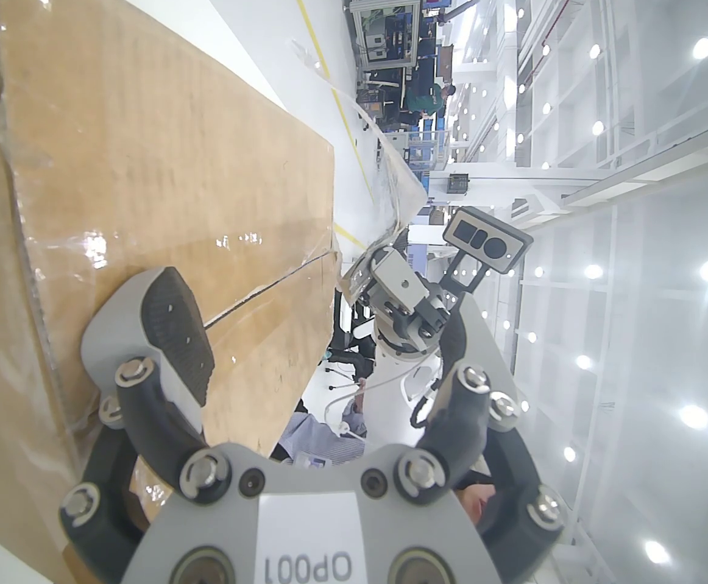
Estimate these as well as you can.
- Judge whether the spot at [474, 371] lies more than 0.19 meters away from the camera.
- No.
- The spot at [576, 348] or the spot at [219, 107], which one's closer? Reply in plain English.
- The spot at [219, 107] sits closer.
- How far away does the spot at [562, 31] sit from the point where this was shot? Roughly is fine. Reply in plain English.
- The depth is 4.6 meters.
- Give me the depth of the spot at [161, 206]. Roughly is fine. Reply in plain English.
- It's about 0.1 meters away.
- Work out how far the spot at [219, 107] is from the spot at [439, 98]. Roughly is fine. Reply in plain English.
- Just about 5.7 meters.
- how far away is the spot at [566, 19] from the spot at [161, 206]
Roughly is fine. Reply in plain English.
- roughly 7.1 meters
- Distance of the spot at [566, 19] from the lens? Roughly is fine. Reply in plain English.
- The camera is 4.4 meters from the spot at [566, 19].
